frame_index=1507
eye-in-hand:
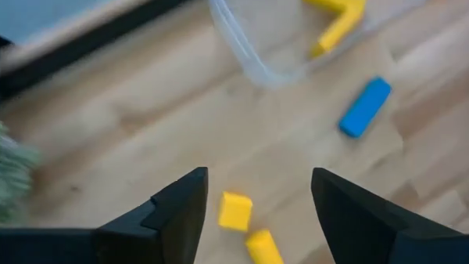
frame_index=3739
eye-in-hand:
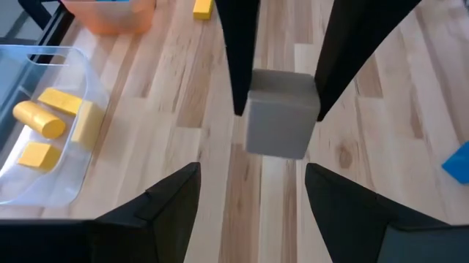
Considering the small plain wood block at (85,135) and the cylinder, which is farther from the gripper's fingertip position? cylinder
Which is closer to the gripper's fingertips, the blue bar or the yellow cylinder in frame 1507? yellow cylinder
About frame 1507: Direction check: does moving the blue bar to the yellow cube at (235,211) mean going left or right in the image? left
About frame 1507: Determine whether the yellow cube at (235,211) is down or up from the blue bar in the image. down
